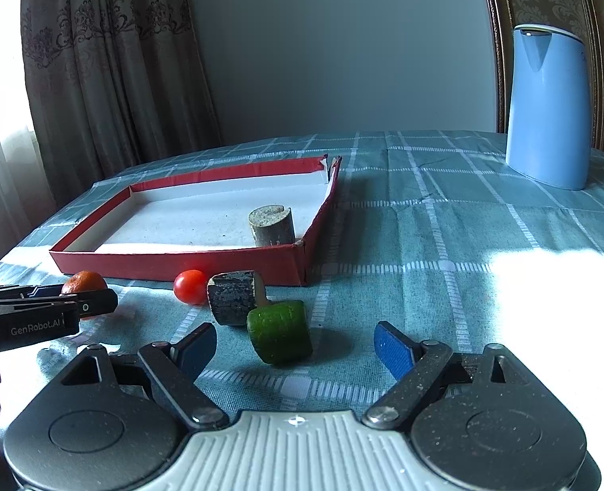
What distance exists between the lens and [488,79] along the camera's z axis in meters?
0.733

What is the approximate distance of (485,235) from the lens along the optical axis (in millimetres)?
223

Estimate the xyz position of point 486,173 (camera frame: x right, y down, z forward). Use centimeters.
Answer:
(24.9, -9.9, 33.9)

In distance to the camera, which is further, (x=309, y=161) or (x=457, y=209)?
(x=309, y=161)

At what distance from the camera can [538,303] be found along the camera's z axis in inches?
5.91

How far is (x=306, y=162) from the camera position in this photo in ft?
1.151

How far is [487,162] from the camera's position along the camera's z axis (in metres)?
0.374

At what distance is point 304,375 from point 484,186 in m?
0.302

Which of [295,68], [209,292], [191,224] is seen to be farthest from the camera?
[295,68]

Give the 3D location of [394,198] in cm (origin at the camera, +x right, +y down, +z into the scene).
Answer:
(9.7, -5.0, 30.2)

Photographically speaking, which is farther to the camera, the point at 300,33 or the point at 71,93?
the point at 300,33

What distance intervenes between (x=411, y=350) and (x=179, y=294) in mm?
167

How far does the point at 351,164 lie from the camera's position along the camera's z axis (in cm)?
40.9

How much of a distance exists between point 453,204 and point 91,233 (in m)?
0.439

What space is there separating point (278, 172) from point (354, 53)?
0.848m

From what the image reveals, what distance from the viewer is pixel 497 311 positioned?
0.505 ft

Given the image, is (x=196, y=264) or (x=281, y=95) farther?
(x=281, y=95)

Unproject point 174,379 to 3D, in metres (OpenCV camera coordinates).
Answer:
(-0.034, 0.035, 0.068)

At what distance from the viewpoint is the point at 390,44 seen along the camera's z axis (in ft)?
2.743

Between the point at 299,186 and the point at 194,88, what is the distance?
1179mm

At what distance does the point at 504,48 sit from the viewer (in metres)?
0.581

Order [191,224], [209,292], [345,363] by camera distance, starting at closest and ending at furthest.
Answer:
[345,363] < [209,292] < [191,224]

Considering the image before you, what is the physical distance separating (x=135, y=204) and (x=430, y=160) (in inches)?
17.74
